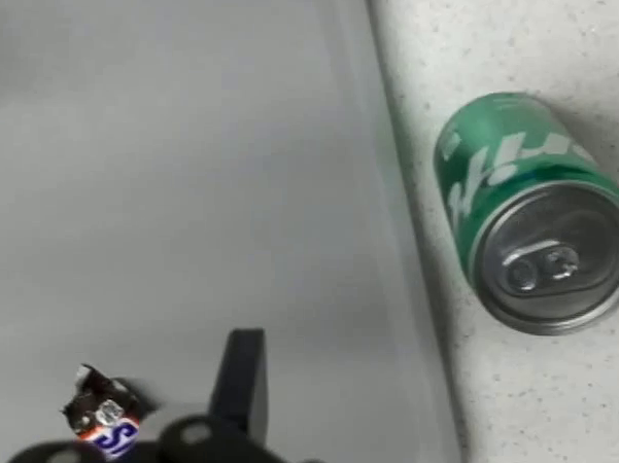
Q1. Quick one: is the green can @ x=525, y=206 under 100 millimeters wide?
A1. Yes.

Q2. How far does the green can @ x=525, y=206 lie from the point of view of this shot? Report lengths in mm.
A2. Around 220 millimeters.

